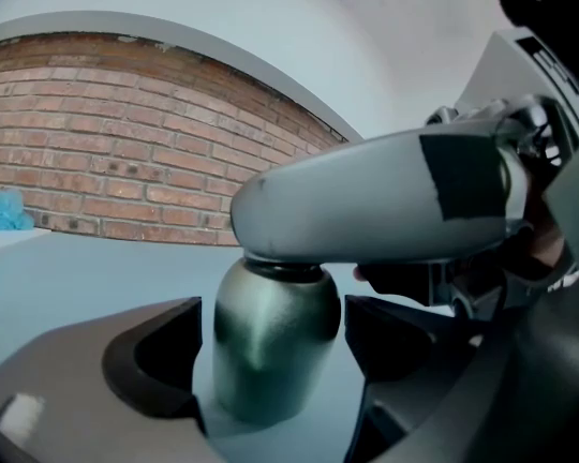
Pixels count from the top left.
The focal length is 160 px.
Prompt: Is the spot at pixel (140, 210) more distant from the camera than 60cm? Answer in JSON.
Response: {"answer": false}

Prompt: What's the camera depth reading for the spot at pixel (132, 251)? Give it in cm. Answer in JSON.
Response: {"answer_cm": 29}

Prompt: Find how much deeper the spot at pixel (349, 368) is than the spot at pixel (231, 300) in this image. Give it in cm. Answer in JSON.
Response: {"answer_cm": 5}

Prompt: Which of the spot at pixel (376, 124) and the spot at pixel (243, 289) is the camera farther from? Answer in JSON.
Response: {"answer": "spot at pixel (376, 124)"}

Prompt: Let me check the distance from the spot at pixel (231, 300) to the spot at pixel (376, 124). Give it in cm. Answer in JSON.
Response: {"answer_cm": 128}

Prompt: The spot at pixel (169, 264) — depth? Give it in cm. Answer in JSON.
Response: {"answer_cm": 30}

